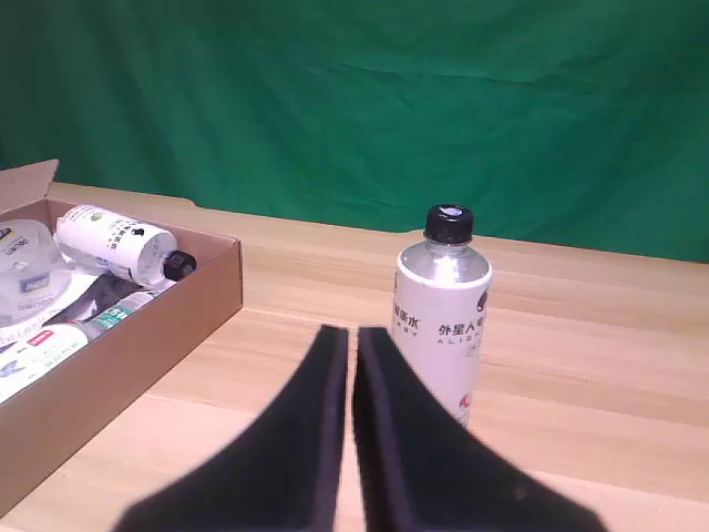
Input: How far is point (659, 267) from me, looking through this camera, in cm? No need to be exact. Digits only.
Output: 71
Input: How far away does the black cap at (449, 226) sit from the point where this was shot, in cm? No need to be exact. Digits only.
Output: 35
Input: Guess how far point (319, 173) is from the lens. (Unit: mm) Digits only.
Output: 826
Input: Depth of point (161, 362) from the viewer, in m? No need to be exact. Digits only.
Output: 0.47
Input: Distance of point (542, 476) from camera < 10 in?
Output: no
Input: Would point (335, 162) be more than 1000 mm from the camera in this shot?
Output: no
